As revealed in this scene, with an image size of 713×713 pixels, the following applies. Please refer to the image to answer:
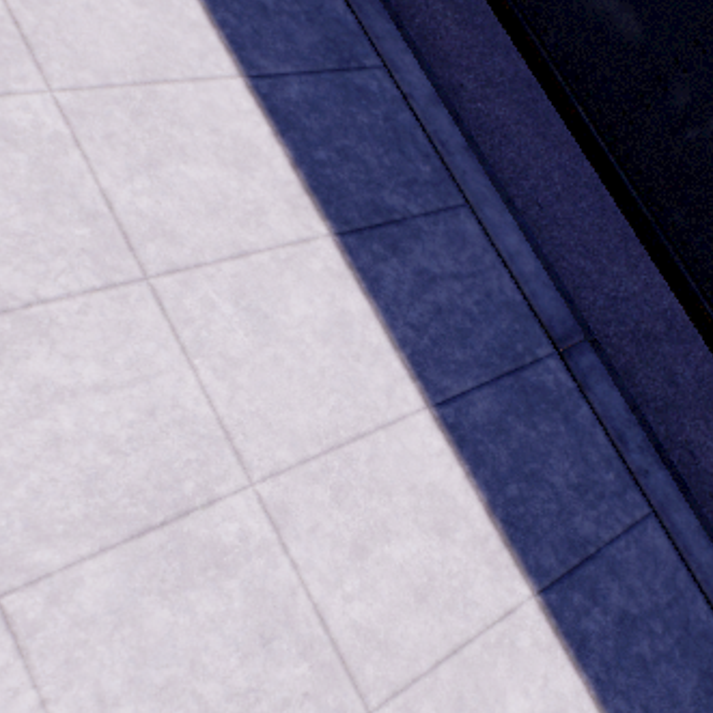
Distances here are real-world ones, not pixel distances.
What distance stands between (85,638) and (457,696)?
1868 millimetres

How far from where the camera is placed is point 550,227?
5936 mm

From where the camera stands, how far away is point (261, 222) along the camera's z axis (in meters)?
4.25

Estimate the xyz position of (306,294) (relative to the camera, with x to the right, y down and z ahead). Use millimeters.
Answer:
(-298, -351, 4154)

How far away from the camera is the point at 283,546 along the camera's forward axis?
3362 millimetres

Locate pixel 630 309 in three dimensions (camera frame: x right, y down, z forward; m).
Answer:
(2.28, -0.36, 5.92)

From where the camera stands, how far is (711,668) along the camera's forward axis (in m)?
4.21

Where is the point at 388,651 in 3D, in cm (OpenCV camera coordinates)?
(16, 150, 334)

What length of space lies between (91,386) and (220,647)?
4.56 ft

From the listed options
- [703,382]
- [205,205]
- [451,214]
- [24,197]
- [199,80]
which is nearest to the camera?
[24,197]

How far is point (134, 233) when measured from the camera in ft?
12.5

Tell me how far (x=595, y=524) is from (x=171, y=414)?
272cm

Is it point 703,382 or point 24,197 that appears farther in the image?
point 703,382

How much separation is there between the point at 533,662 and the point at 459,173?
340cm

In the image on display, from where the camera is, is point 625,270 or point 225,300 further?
point 625,270

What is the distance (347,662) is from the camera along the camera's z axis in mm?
3228

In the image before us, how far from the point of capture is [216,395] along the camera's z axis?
359 cm

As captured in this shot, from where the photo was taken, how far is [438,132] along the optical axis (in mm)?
5352

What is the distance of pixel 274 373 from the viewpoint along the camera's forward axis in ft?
12.5

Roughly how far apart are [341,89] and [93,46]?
1.67 m

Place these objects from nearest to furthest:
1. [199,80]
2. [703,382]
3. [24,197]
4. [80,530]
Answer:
[80,530] < [24,197] < [199,80] < [703,382]

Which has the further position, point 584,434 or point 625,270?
point 625,270

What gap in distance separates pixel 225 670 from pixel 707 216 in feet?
11.2
